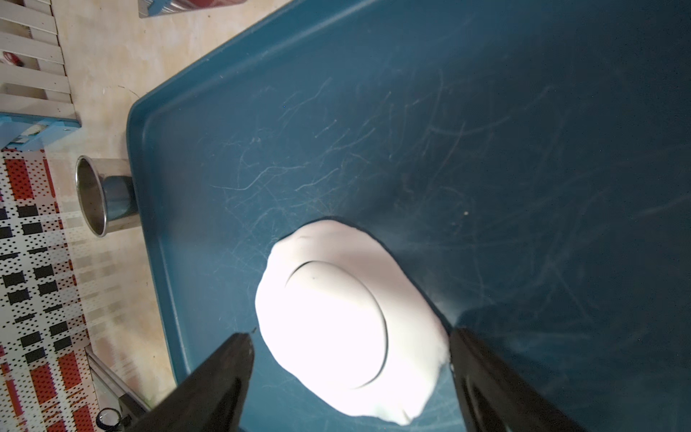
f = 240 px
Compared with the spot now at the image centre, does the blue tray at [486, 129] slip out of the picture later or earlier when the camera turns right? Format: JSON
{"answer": "later"}
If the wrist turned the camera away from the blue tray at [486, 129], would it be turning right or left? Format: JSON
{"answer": "left"}
